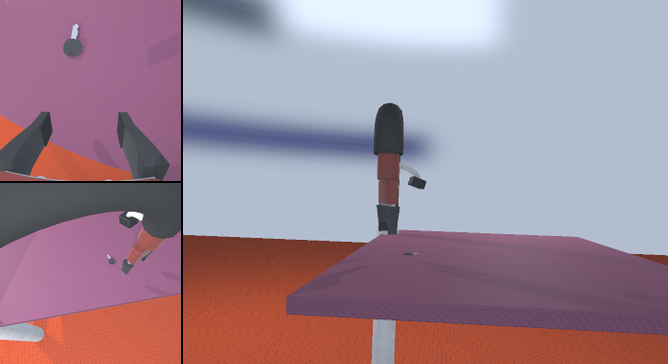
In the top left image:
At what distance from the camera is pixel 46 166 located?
1132 millimetres

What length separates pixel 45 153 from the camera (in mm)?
1077

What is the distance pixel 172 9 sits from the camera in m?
0.15

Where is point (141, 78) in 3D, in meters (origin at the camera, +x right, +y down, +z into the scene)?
(0.069, -0.016, 0.184)

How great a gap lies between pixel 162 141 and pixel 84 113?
0.475 ft

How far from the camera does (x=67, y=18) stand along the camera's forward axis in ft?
0.53

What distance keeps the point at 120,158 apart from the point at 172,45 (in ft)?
0.66

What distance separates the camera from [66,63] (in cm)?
18.0

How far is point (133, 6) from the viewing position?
155 millimetres

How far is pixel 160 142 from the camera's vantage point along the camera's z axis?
217mm

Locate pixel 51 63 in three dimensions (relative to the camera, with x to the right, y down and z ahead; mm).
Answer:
(-50, -35, 181)

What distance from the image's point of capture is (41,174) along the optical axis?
1.17 meters

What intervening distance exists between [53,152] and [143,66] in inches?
43.39

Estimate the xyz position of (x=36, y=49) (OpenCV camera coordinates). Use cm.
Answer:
(-7.1, -5.3, 17.5)

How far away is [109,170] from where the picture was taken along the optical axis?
3.688 ft
